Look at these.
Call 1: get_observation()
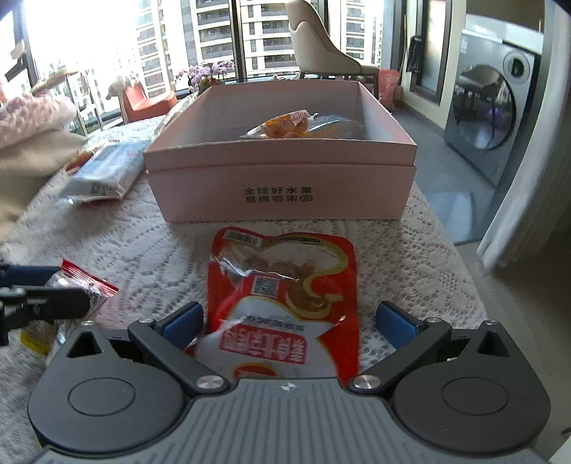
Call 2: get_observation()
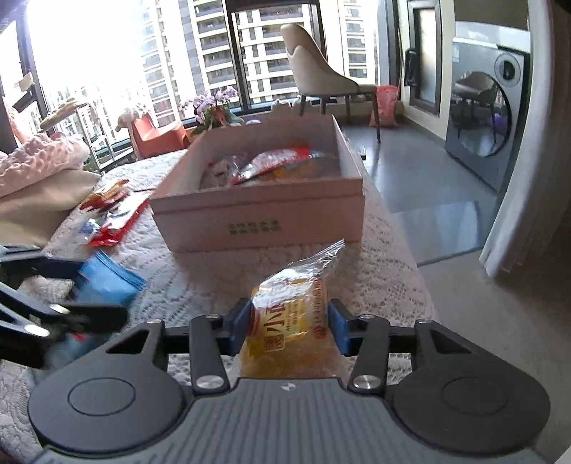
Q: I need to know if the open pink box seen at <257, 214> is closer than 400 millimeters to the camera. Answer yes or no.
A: Yes
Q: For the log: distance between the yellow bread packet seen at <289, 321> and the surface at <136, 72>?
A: 2711 millimeters
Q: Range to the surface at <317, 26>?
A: 1585 millimeters
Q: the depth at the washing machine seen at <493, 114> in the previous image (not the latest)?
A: 994 millimeters
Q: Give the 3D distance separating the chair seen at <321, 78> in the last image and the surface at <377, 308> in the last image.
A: 1599 millimeters
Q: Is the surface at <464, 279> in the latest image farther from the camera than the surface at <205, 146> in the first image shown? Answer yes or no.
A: Yes
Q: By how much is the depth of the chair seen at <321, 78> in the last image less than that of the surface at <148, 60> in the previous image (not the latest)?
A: 315 millimeters
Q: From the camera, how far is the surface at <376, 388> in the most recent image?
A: 54 millimeters
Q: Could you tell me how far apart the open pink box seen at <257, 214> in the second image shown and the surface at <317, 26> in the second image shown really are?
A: 2163 millimeters
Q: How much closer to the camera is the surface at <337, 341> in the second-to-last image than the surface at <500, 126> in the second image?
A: 844 millimeters
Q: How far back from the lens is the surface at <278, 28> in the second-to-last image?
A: 1659 millimeters
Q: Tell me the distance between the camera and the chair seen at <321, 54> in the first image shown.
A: 1273 millimeters
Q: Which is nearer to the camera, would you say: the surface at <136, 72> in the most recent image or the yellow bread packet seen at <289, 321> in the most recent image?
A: The yellow bread packet seen at <289, 321> in the most recent image
